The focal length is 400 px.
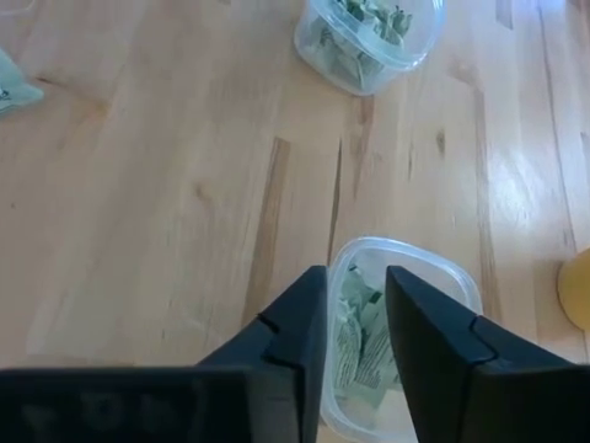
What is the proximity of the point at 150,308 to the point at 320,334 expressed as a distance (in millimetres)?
138

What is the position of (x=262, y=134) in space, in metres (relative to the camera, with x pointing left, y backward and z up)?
(0.019, -0.241, 0.052)

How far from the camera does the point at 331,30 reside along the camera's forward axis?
0.769 ft

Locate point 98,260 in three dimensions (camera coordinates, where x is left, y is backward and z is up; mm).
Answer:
(89, -190, -18)

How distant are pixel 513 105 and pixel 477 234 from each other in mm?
144

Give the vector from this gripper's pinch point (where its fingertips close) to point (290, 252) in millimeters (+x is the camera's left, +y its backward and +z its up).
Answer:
(22, -118, 0)

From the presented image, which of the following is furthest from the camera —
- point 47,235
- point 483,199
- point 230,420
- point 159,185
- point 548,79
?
point 548,79

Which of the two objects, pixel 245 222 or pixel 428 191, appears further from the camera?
pixel 428 191

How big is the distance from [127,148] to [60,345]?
3.78 inches

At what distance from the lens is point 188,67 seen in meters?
0.235

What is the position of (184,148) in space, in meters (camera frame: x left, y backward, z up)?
(0.059, -0.220, 0.039)

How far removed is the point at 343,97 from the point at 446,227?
11.5 cm

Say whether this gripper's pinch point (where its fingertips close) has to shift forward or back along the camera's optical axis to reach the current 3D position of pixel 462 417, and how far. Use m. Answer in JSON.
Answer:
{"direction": "back", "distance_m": 0.044}

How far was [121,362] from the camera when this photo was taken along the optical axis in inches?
7.17

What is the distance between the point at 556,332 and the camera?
287 mm

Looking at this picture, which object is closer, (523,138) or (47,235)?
(47,235)

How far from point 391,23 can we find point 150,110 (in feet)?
0.487

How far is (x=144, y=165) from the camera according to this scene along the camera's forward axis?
21.0cm

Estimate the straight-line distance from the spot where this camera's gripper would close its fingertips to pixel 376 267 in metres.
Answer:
0.077

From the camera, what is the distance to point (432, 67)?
31.7 cm

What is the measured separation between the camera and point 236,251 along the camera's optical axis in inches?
8.47

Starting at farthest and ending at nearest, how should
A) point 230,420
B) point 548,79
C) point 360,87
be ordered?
point 548,79 > point 360,87 > point 230,420

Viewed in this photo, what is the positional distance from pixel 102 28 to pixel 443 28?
26.6 cm

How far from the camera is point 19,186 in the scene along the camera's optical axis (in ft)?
0.614

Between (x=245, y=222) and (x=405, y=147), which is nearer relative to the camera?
(x=245, y=222)

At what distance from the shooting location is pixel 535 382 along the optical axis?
0.152 feet

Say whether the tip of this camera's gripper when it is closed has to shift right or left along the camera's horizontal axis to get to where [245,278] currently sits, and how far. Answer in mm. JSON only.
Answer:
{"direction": "left", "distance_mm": 45}
